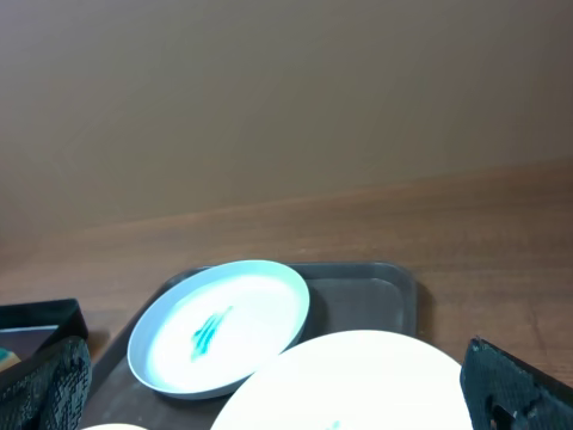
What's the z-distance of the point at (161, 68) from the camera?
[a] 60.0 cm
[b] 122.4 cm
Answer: a
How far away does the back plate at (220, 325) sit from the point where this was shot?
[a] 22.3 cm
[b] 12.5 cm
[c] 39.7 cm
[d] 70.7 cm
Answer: c
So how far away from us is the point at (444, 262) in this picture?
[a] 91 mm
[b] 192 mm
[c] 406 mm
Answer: c
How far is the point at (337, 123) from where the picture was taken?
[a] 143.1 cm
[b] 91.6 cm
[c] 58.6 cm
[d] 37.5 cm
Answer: c
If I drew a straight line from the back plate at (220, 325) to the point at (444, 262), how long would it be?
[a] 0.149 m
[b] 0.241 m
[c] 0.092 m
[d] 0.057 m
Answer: b
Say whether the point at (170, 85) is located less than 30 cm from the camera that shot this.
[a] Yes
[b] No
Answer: b
